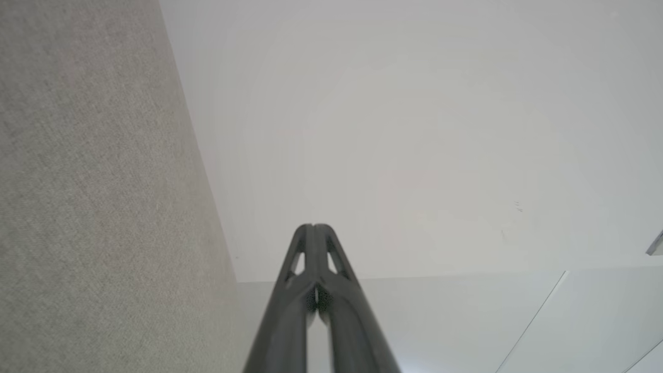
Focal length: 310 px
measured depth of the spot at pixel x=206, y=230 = 42.9 centimeters
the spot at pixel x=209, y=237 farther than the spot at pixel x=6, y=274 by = 30.5 centimeters
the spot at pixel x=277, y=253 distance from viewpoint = 80.3 centimeters
